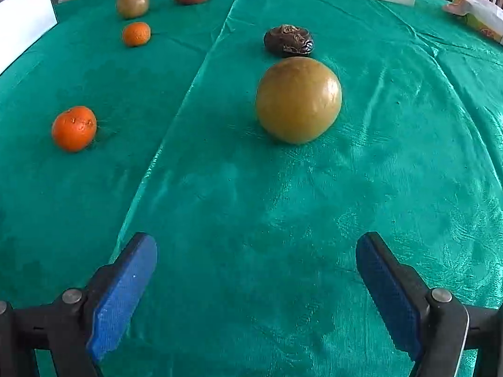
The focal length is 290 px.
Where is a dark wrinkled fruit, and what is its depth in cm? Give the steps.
Position in the image: (287, 39)
Endpoints: (263, 40), (313, 40)
Size in the image = 313 - 263 = 50 px
True size ≈ 4.4 cm
Distance = focal length * true size / size in the image = 290 * 4.4 / 50 = 25.5 cm
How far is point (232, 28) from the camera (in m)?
0.299
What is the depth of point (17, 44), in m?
0.312
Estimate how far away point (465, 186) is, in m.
0.148
